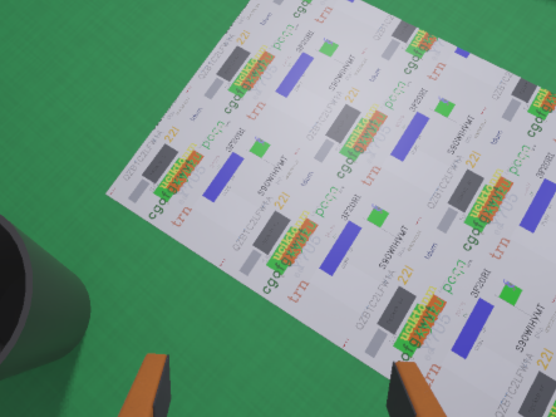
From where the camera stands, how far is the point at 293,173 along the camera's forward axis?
0.309 meters

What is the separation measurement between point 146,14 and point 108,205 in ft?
0.473

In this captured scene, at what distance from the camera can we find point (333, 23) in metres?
0.341

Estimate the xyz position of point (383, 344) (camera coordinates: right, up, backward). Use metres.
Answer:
(0.060, -0.078, -0.279)

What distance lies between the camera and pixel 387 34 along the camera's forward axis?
0.338m

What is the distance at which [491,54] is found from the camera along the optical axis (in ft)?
1.092

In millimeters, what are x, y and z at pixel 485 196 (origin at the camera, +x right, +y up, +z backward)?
(126, 7, -304)

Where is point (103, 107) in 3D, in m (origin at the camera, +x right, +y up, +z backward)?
(-0.120, 0.069, -0.324)

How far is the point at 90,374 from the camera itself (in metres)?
0.274

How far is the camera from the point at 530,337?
0.281m

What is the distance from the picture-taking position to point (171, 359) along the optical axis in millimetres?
277

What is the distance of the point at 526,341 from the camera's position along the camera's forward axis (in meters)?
0.280

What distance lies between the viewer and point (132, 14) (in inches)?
13.57
